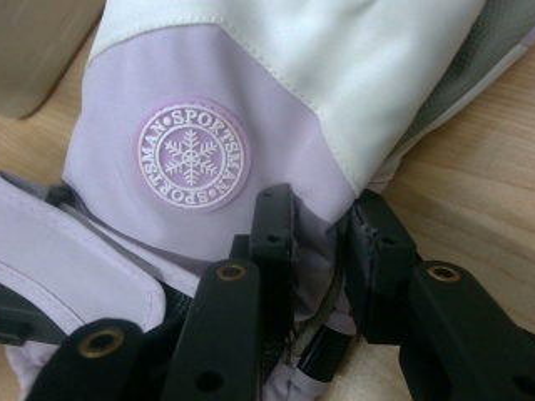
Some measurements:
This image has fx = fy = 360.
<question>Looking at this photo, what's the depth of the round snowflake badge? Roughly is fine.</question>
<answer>9cm</answer>
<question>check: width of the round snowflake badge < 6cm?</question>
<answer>Yes</answer>
